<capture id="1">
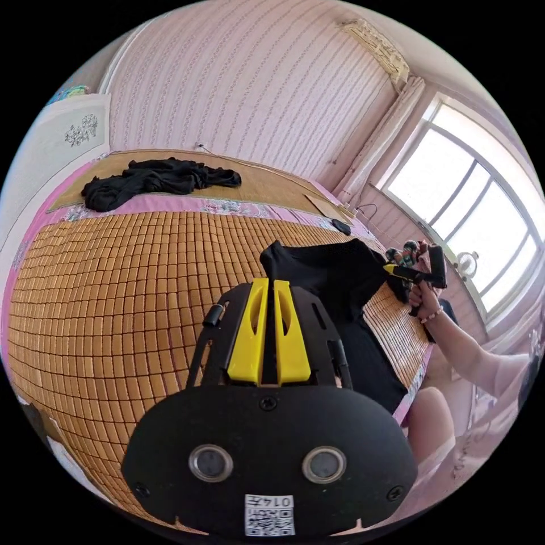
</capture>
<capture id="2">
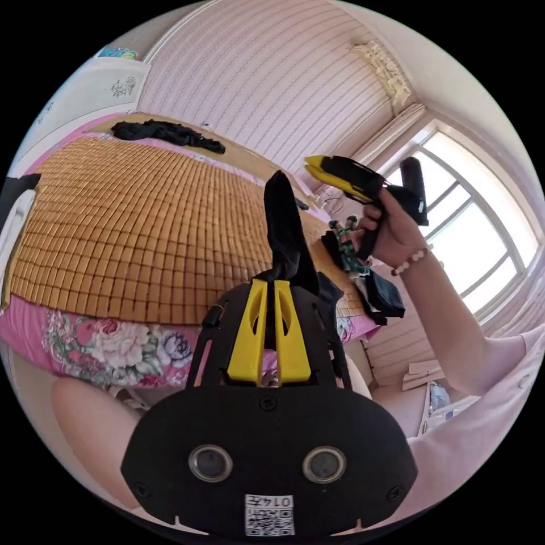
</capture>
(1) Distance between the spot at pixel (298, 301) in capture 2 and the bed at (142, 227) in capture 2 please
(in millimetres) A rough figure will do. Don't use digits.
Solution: Three hundred seventy-five millimetres.
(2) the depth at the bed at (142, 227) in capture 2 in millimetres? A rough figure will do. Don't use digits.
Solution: Two hundred seventy millimetres.
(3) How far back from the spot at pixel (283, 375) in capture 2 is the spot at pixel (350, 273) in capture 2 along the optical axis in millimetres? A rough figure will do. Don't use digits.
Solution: Seven hundred ninety-four millimetres.
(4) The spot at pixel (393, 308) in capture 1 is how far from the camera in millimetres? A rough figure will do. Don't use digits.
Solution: Five hundred eighty-one millimetres.
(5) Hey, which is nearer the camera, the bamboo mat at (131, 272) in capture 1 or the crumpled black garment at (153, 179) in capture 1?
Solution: The bamboo mat.
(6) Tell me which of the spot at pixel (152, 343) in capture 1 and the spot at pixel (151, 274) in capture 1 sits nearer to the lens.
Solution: The spot at pixel (152, 343) in capture 1.
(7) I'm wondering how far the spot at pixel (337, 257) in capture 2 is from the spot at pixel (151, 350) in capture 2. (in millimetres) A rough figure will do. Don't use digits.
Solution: Eight hundred forty millimetres.
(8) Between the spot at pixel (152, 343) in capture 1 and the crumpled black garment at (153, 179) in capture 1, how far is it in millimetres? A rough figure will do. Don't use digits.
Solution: Five hundred fifty-two millimetres.
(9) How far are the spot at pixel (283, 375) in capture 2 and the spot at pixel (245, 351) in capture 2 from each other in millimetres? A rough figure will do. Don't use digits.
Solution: Twenty-one millimetres.
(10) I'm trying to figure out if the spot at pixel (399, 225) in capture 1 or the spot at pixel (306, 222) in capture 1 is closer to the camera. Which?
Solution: The spot at pixel (306, 222) in capture 1.
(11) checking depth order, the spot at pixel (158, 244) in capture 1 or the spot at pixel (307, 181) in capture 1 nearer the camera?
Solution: The spot at pixel (158, 244) in capture 1.
